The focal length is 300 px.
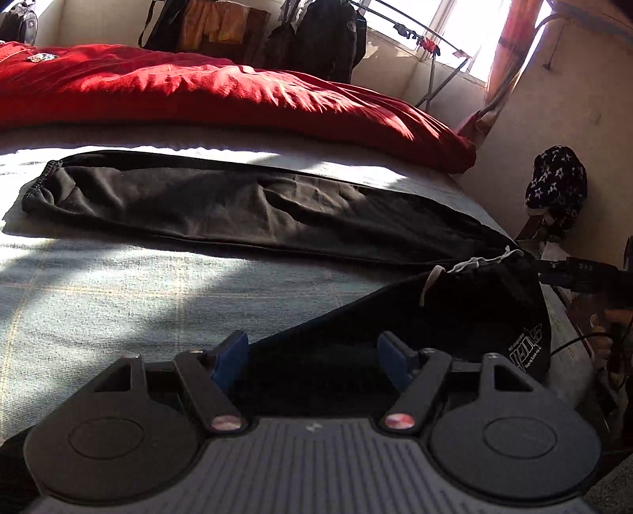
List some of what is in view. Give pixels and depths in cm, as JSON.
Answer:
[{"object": "red quilt", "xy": [197, 87], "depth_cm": 48.3}, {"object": "star-patterned cloth", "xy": [558, 182], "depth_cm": 92.3}, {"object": "drying rack", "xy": [435, 51], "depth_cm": 191.6}]

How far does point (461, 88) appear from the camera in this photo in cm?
182.3

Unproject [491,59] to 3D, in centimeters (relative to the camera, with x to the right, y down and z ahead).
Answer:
(131.1, -151.8, 146.6)

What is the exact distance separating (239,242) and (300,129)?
429mm

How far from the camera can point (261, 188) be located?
42.1 centimetres

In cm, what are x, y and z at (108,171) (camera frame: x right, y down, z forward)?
(-29.5, -13.6, 33.3)

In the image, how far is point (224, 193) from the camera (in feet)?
1.26

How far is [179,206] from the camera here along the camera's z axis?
1.099 ft

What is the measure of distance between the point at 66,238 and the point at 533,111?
2.20 metres

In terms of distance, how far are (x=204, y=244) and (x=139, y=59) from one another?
0.66 m

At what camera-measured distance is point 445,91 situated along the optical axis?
198.8 centimetres

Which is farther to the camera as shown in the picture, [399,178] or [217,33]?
[217,33]

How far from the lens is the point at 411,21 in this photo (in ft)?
5.61

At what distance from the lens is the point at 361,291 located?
328 millimetres

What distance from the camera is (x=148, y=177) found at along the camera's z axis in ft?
1.17

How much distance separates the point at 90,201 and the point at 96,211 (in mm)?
34

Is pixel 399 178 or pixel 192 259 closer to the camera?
pixel 192 259

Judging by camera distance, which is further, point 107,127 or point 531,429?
point 107,127
